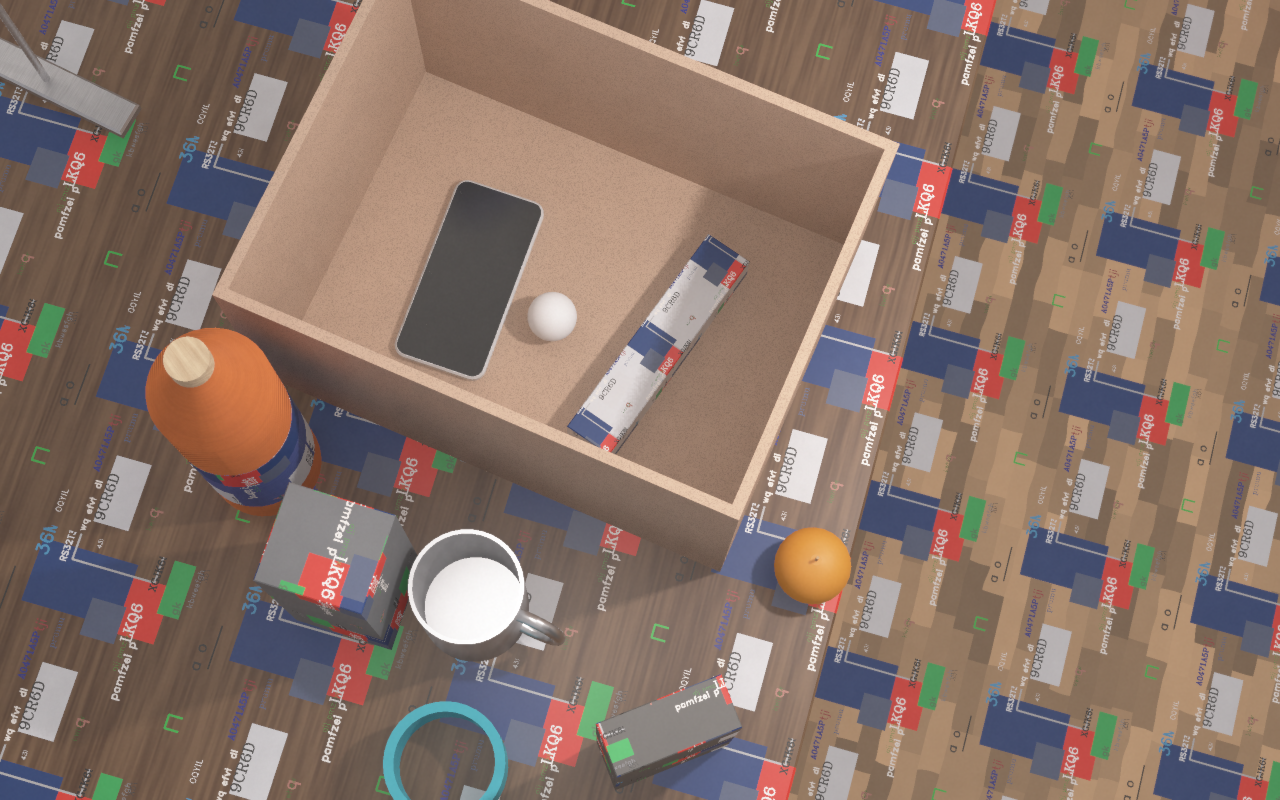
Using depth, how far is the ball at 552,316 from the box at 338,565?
~0.31 m
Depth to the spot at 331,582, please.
~1.34 m
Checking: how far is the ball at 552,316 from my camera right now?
~1.56 m
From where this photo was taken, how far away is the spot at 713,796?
~1.51 m
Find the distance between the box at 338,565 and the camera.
~1.35 m
